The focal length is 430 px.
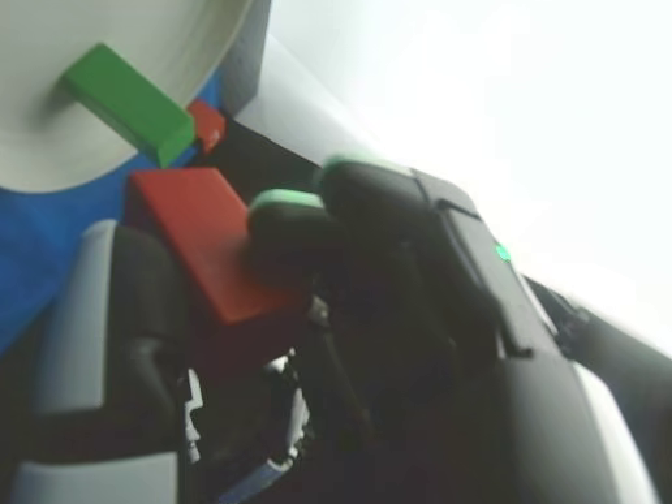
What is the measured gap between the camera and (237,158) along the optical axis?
1.797 ft

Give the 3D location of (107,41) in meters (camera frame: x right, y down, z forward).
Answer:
(-0.126, -0.117, 0.257)

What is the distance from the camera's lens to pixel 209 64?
0.319 meters

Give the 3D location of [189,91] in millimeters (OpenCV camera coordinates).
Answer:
(-104, -114, 326)

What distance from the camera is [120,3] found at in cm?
24.6

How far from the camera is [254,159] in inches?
21.70

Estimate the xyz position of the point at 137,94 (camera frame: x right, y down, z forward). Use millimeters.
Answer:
(-109, -86, 253)

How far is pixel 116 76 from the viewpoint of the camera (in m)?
0.252

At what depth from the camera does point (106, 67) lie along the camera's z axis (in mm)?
251

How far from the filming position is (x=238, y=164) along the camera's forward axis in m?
0.545

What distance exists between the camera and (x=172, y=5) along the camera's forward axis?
0.277m

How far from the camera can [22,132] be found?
9.42 inches
